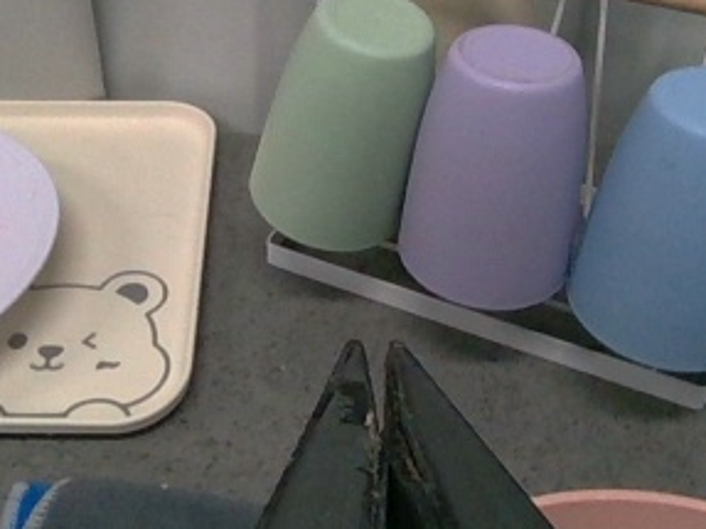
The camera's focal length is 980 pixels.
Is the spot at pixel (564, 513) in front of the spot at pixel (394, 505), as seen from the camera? No
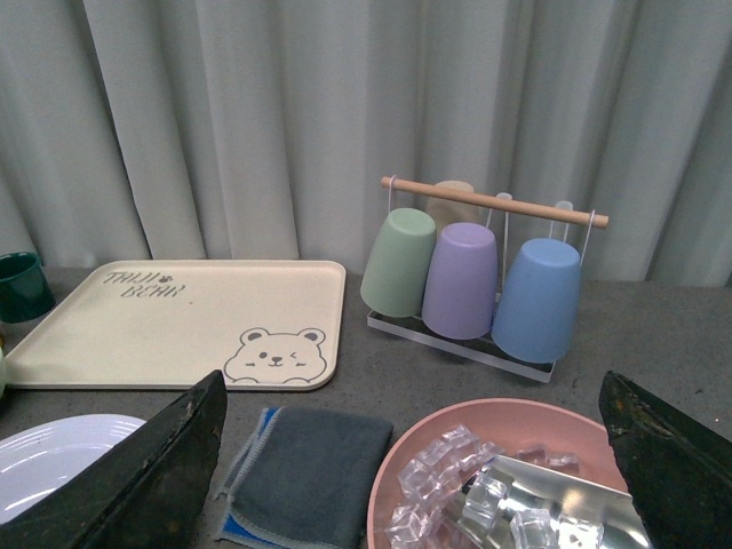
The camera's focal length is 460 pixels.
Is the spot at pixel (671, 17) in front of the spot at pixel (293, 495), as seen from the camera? No
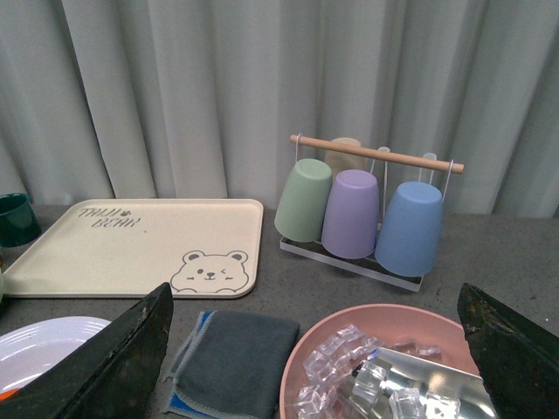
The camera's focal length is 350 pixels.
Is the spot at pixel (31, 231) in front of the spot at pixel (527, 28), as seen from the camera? No
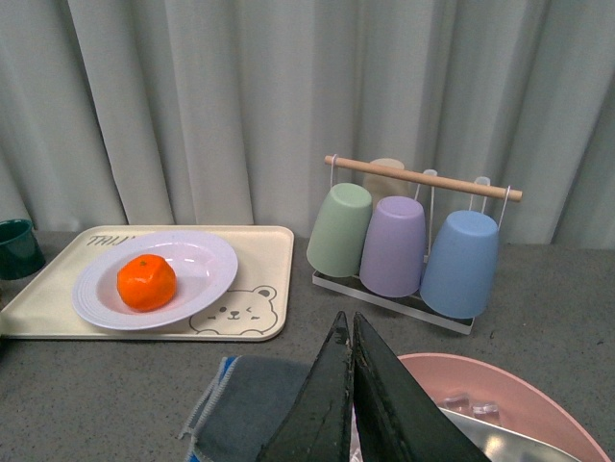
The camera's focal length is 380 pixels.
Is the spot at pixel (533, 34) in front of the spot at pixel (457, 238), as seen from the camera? No
